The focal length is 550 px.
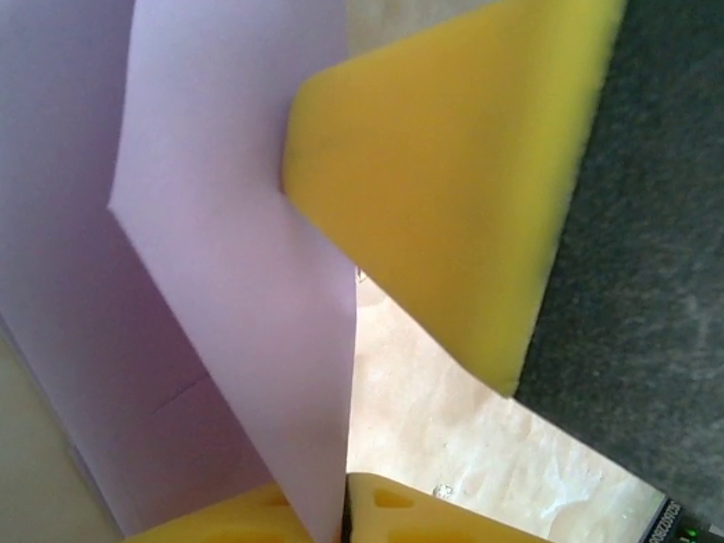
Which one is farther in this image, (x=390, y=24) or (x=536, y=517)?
(x=536, y=517)

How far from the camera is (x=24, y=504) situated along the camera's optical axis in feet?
0.230

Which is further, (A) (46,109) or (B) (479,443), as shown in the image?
(B) (479,443)

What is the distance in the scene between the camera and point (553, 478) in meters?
0.201

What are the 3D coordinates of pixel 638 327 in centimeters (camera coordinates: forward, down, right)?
(4.6, 0.5, 2.3)

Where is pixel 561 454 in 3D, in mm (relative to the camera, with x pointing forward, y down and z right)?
(203, 68, 74)

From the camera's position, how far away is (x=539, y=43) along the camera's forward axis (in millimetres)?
43

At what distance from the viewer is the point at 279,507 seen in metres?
0.074

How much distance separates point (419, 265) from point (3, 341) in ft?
0.177

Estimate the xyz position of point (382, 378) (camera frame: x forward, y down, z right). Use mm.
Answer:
(122, 24, 4)

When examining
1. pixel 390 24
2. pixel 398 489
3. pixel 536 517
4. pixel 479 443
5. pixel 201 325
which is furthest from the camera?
pixel 536 517

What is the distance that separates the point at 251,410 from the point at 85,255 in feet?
0.105

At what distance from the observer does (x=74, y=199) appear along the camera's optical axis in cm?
7.2

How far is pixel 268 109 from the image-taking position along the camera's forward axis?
0.068m

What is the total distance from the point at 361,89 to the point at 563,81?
0.021 metres

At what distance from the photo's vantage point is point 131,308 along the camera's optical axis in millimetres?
79

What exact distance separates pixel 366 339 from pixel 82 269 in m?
0.061

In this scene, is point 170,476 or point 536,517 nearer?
point 170,476

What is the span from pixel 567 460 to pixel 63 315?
191 millimetres

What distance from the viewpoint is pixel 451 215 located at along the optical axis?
0.050 m

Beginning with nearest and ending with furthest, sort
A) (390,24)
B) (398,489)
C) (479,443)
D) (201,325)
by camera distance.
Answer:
1. (201,325)
2. (398,489)
3. (390,24)
4. (479,443)

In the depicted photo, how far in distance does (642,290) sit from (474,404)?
0.114m

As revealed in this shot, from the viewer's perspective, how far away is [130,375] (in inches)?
3.14
